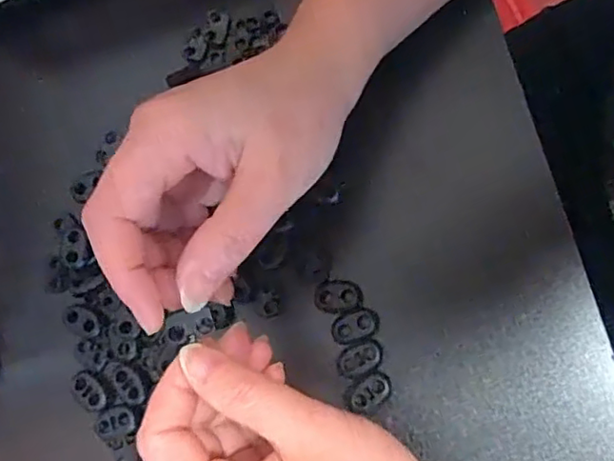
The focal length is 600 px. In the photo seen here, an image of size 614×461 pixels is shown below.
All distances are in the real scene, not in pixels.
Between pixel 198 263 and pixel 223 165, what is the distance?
0.119 ft

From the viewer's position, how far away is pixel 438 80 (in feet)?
1.155

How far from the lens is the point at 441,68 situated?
0.350 meters

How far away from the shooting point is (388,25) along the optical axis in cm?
26.1

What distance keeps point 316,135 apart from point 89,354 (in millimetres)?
170

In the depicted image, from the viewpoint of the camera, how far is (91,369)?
1.007 feet

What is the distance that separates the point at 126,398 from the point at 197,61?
17.9 centimetres

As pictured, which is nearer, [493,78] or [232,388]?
[232,388]

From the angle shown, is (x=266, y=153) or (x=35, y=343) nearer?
(x=266, y=153)

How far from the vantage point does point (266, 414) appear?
19.7 centimetres

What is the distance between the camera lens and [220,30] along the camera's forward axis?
32.8 cm

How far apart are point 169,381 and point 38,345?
148mm

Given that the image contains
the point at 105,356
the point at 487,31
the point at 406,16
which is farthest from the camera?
the point at 487,31

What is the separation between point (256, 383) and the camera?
0.670 feet

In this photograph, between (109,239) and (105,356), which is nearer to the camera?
(109,239)

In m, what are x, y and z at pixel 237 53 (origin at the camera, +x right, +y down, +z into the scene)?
(-0.036, -0.093, 0.324)

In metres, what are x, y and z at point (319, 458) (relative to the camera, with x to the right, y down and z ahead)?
(0.004, 0.072, 0.186)

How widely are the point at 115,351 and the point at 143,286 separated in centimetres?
11.0

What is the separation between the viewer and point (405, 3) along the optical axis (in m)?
0.266

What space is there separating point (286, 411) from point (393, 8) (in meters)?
0.173

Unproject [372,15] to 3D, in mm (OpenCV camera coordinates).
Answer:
(27, -88, 250)

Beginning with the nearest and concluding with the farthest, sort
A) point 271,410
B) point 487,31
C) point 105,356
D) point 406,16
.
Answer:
point 271,410, point 406,16, point 105,356, point 487,31

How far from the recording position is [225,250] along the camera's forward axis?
8.37 inches
